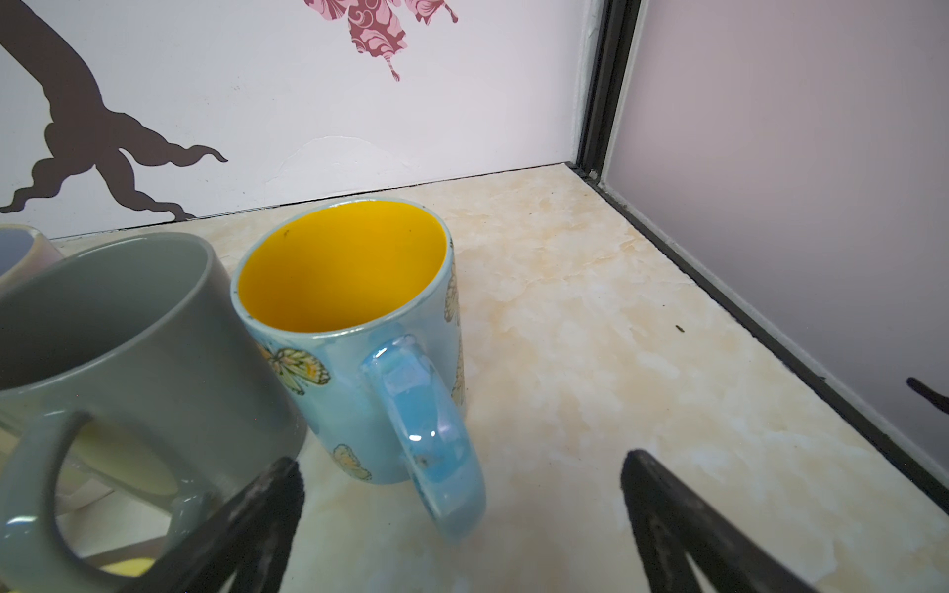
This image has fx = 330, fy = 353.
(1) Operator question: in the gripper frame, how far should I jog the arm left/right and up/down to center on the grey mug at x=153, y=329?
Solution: 100 mm left and 25 mm up
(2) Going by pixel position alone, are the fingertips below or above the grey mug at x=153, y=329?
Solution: below
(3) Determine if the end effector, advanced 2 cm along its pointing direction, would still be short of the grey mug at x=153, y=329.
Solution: yes
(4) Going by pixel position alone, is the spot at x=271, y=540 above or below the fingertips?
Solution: below
